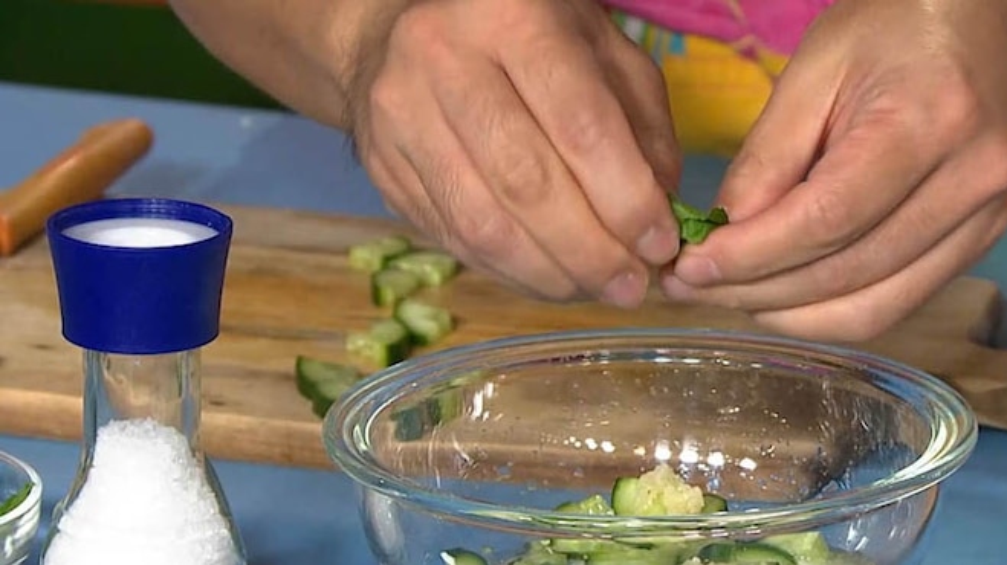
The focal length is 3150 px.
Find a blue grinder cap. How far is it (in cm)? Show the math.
Location: (139, 274)
Endpoints: (55, 272), (223, 275)
Apparent size = sqrt((223 - 55)^2 + (275 - 272)^2) = 168 px
Real size ≈ 4.9 cm
Depth = focal length * real size / apparent size = 3150 * 4.9 / 168 = 91.9 cm
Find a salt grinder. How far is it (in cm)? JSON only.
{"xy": [139, 446], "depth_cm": 94.6}
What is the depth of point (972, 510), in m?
1.123
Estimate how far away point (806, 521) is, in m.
0.904
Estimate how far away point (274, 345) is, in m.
1.264
